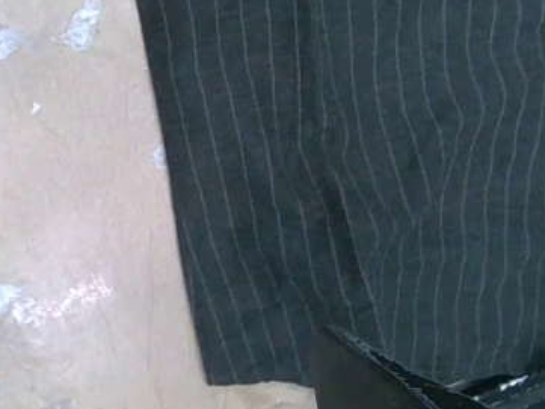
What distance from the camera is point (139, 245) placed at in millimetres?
316

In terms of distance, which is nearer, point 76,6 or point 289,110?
point 76,6

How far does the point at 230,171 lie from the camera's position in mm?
313

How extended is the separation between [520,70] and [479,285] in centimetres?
11.2

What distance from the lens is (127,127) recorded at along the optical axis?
0.981 ft

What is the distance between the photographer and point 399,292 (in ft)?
1.18

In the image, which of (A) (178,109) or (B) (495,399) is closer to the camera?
(A) (178,109)

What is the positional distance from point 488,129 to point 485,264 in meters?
0.07

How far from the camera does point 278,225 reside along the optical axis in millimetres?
328

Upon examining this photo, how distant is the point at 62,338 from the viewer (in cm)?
31.8

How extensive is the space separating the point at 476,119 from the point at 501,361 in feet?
0.46

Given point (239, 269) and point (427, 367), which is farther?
point (427, 367)

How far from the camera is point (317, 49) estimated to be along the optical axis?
0.31 m

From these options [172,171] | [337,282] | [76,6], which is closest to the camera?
[76,6]

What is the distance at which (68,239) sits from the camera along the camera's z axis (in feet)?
1.00

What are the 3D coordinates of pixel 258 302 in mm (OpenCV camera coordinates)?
(-8, 50, 337)

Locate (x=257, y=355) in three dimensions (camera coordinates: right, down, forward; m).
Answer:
(-0.009, 0.079, 0.344)

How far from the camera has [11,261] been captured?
0.30m

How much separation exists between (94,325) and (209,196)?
0.09 metres

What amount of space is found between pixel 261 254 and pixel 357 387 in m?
0.21

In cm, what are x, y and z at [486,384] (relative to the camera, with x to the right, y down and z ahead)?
(12.0, 10.3, 39.6)

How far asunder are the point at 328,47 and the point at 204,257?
11.5cm

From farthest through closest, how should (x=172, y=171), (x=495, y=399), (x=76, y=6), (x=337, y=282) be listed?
1. (x=495, y=399)
2. (x=337, y=282)
3. (x=172, y=171)
4. (x=76, y=6)
